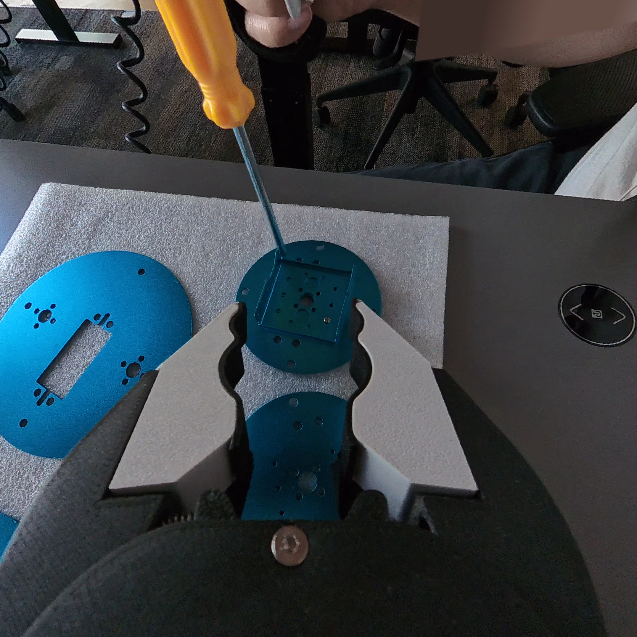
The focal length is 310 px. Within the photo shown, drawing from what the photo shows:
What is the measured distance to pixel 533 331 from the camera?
16.5cm

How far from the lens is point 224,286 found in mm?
178

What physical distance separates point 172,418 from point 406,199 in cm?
18.5

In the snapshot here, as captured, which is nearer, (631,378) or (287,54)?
(631,378)

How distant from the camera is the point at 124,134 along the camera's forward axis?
1.265 meters

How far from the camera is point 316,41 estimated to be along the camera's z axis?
194 millimetres

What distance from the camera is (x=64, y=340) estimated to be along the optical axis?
165 mm

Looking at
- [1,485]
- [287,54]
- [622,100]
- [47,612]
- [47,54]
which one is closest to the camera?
[47,612]

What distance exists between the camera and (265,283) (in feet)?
0.564

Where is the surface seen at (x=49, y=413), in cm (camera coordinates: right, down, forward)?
(-14.1, 5.0, 15.0)

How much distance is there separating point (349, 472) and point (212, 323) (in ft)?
0.230

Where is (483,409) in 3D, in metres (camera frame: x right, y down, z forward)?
(0.078, 0.044, 0.150)

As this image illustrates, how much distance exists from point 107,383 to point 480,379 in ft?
0.630

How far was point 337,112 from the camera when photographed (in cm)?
127.5

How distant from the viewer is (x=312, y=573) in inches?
1.78

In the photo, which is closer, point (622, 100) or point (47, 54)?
point (622, 100)

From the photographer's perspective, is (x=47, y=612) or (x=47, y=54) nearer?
(x=47, y=612)

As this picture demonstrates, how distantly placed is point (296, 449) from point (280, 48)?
0.724 feet

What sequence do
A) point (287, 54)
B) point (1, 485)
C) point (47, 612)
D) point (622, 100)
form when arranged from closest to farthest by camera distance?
1. point (47, 612)
2. point (1, 485)
3. point (287, 54)
4. point (622, 100)

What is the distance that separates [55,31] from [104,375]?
2.223m

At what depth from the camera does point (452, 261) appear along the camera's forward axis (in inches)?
7.19

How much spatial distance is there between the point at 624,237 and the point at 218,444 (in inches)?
9.32

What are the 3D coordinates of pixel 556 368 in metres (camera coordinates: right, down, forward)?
(0.116, 0.025, 0.157)
